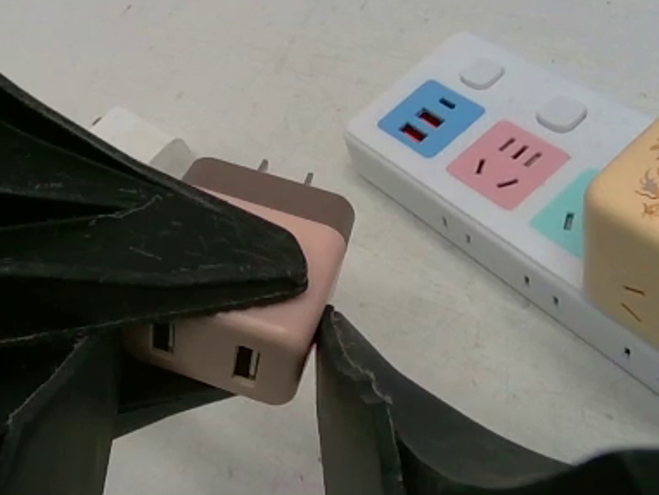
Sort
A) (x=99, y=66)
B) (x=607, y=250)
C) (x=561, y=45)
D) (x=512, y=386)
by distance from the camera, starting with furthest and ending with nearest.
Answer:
(x=99, y=66) > (x=561, y=45) > (x=512, y=386) > (x=607, y=250)

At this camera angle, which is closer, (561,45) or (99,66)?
(561,45)

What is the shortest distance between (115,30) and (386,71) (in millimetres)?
219

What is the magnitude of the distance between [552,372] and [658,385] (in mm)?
34

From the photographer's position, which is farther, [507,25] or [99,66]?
[99,66]

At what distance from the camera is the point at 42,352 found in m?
0.11

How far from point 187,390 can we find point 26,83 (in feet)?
1.32

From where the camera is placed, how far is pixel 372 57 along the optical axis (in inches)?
14.94

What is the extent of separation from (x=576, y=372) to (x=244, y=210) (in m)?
0.17

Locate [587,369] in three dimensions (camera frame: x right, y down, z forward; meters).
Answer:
(0.091, 0.044, 0.254)

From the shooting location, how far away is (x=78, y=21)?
494 millimetres

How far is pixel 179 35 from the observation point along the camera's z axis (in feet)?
1.46

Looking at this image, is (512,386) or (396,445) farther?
(512,386)

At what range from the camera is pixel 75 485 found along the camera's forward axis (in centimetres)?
10.2

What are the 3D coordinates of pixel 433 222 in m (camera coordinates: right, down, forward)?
(0.043, -0.011, 0.297)

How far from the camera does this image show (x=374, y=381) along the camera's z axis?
10.4 cm

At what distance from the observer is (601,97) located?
0.927ft

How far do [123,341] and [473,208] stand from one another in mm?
165

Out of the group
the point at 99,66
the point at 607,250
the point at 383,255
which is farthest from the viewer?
the point at 99,66

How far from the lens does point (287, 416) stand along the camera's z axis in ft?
0.89

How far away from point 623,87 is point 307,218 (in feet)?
0.76

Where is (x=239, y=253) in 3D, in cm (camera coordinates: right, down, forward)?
(-1.7, 0.1, 12.6)

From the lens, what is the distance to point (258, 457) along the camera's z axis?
265 millimetres
